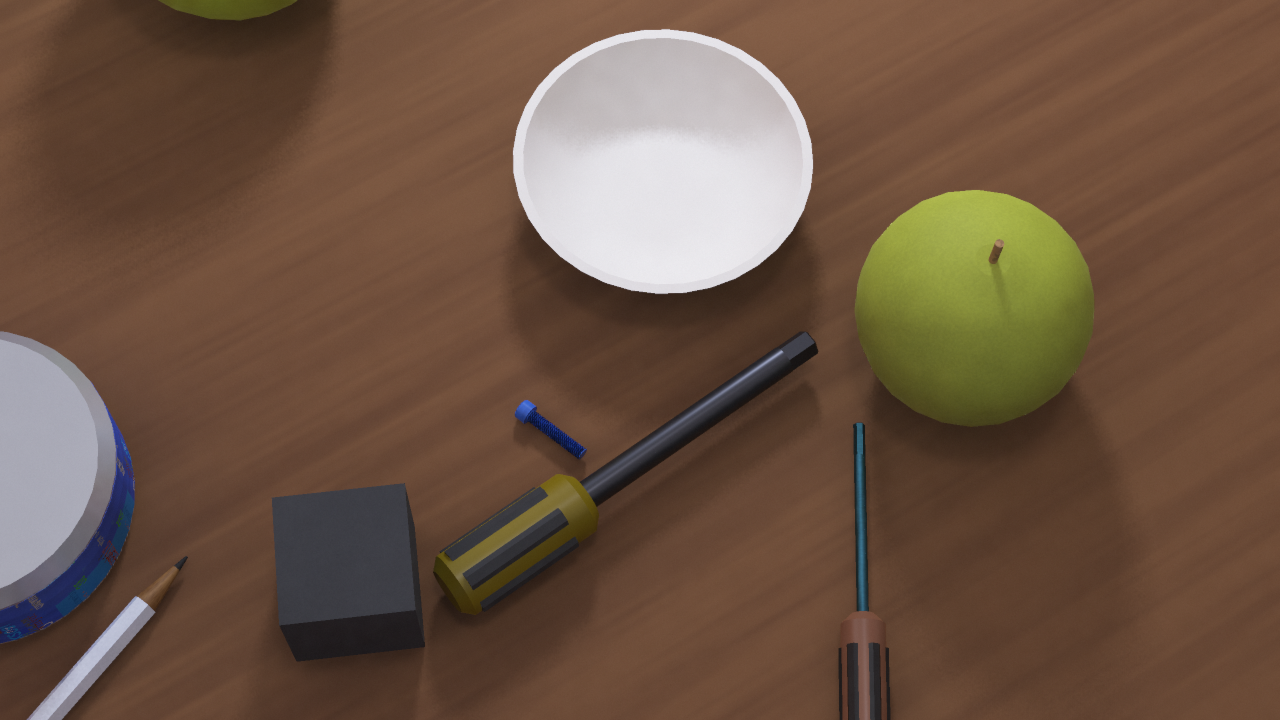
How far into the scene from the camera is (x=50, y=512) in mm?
569

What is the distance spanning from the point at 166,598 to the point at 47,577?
0.041 metres

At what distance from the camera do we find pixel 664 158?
0.652m

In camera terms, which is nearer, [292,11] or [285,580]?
[285,580]

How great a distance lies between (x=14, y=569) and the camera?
1.846 feet

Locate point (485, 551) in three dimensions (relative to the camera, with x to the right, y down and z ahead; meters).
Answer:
(-0.043, 0.053, 0.583)

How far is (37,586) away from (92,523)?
0.072 ft

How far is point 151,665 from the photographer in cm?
58.9

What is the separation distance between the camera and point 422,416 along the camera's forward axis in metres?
0.620

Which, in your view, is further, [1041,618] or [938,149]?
[938,149]

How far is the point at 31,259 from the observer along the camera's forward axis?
63.8 centimetres

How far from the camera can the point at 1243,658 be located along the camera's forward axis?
23.49 inches

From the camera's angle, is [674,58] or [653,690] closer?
[653,690]

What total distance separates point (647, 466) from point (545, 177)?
0.098m

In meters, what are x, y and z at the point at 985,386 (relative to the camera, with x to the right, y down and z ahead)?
(0.095, 0.007, 0.578)

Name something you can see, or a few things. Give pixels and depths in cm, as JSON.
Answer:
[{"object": "bolt", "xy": [548, 428], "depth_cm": 61.5}, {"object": "bowl", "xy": [663, 161], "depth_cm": 65.1}]

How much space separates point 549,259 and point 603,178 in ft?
0.101

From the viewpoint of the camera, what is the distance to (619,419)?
2.039ft
